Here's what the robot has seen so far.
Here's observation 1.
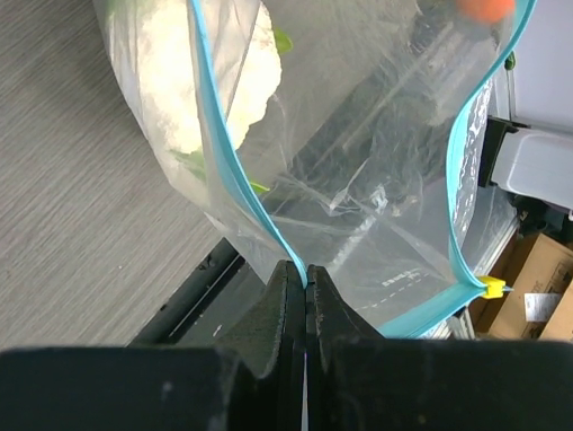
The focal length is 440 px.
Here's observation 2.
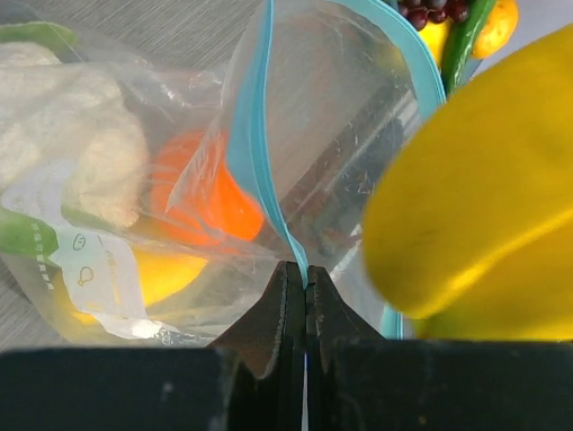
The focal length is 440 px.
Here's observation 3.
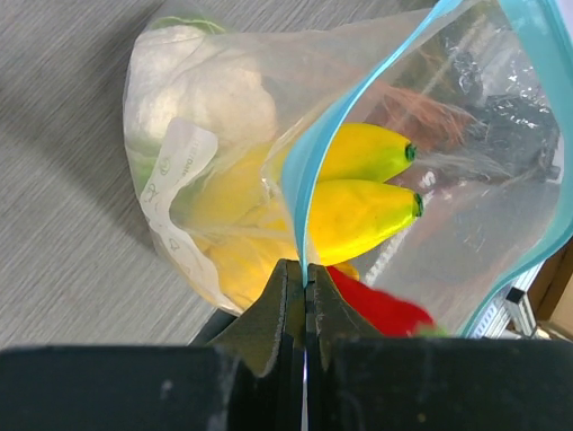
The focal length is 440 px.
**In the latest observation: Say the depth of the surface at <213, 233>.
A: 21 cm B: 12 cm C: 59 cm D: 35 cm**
A

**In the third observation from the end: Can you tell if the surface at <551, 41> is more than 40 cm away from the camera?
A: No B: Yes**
B

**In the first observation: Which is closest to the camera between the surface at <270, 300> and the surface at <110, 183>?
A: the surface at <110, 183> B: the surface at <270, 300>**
B

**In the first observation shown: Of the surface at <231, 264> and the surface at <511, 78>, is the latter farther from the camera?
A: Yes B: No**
A

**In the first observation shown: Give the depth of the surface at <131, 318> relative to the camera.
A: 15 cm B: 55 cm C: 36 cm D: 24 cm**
C

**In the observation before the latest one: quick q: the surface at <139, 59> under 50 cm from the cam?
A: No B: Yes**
B

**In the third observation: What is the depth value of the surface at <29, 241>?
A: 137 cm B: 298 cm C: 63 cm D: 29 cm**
D

